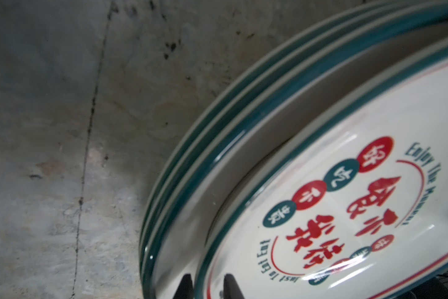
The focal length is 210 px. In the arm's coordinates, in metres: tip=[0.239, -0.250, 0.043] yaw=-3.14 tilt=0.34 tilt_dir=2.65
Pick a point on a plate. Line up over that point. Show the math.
Plate: at (379, 194)
Going straight down, the gripper lands at: (205, 283)
Error right in the picture ~ 0.099 m
Error up in the picture ~ 0.020 m
Picture right, in the arm's axes = (cos(yaw), sin(yaw)) = (cos(-3.14), sin(-3.14)) = (-1.000, -0.002)
Picture up, in the arm's axes = (-sin(yaw), cos(yaw)) = (0.002, -1.000)
Move = error right * picture right + error up * picture up = 0.099 * (-1.000, -0.002) + 0.020 * (0.002, -1.000) = (-0.099, -0.020) m
Goal = tip + move = (0.239, -0.250) + (-0.099, -0.020) = (0.140, -0.270) m
Distance to move = sqrt((-0.099)**2 + (-0.020)**2) = 0.101 m
Lined up before the move (within 0.02 m)? 0.101 >= 0.02, so no
